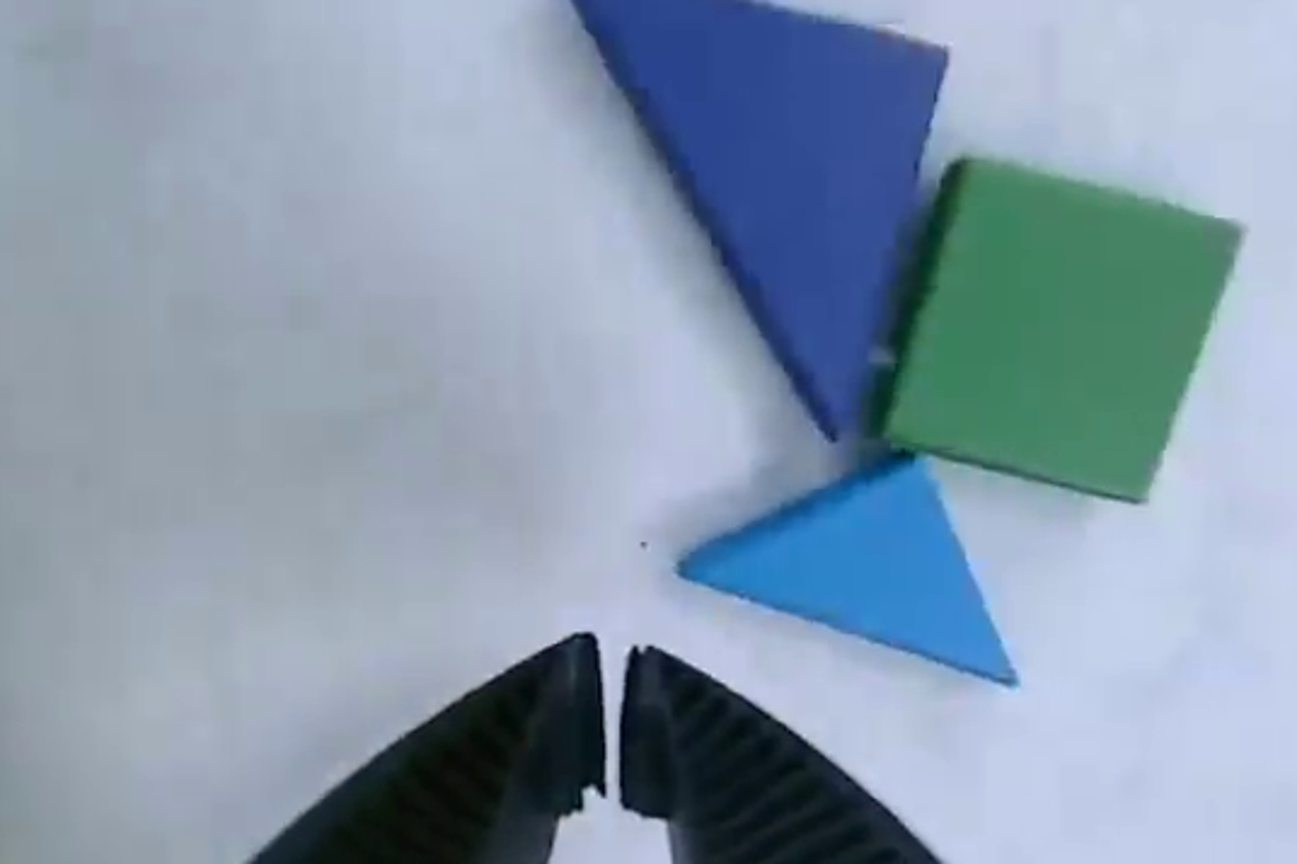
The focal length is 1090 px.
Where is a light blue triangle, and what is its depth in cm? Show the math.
Location: (865, 572)
Edge pixels: (845, 633), (903, 454)
Size in the image = sqrt((903 - 845)**2 + (633 - 454)**2) = 188 px
Actual size ~ 2.5 cm
Depth = focal length * actual size / size in the image = 1090 * 2.5 / 188 = 14.5 cm
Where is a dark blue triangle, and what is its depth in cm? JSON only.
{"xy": [792, 144], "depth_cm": 13.2}
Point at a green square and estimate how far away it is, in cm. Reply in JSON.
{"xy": [1058, 320], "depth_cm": 13.5}
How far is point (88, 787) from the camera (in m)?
0.158
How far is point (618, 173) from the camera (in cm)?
14.0
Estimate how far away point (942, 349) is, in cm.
13.6
